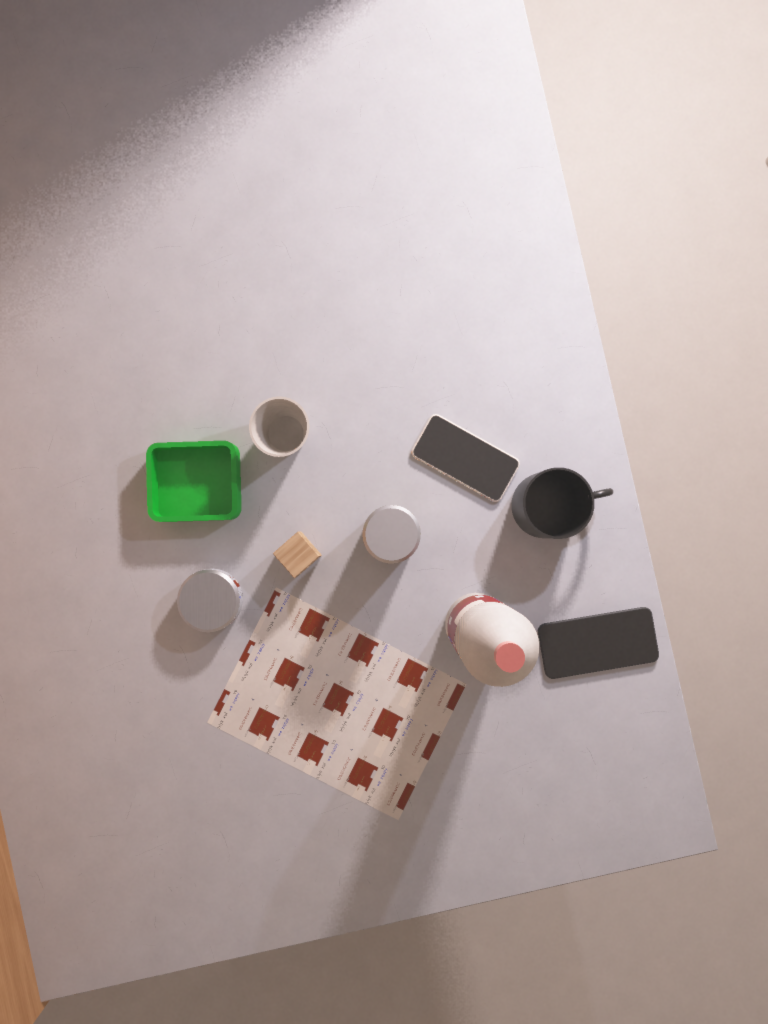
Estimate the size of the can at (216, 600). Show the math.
Real span ≈ 8.7 cm
Edges: (177, 600), (242, 600)
Apparent span = 242 - 177 = 65 px
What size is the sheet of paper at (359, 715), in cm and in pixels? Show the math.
Real span ≈ 29.5 cm
Edges: (241, 655), (431, 751)
Apparent span = √((431 - 241)² + (751 - 655)²) = 213 px
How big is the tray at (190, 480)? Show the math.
Real span ≈ 12.7 cm
Edges: (147, 482), (240, 479)
Apparent span = √((240 - 147)² + (482 - 479)²) = 93 px
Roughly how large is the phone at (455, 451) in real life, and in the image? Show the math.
Real span ≈ 14.1 cm
Edges: (421, 433), (510, 482)
Apparent span = √((510 - 421)² + (482 - 433)²) = 102 px
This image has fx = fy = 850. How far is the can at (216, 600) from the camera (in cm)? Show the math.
Depth = focal length × real span / apparent span = 850 × 8.7 / 65 = 113.8 cm
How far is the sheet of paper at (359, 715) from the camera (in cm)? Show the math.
Depth = focal length × real span / apparent span = 850 × 29.5 / 213 = 117.7 cm
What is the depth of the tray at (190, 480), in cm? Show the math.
Depth = focal length × real span / apparent span = 850 × 12.7 / 93 = 116.1 cm
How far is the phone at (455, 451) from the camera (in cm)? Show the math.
Depth = focal length × real span / apparent span = 850 × 14.1 / 102 = 117.5 cm
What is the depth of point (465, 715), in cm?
117.2
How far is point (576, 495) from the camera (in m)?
1.159
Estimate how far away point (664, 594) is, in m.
1.812
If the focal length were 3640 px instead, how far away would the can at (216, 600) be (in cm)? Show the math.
Depth = focal length × real span / apparent span = 3640 × 8.7 / 65 = 487.2 cm
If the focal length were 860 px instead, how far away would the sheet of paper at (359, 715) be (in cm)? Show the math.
Depth = focal length × real span / apparent span = 860 × 29.5 / 213 = 119.1 cm
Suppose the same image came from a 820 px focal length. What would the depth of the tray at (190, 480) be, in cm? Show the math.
Depth = focal length × real span / apparent span = 820 × 12.7 / 93 = 112.0 cm
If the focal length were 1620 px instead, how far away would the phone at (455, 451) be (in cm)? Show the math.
Depth = focal length × real span / apparent span = 1620 × 14.1 / 102 = 223.9 cm
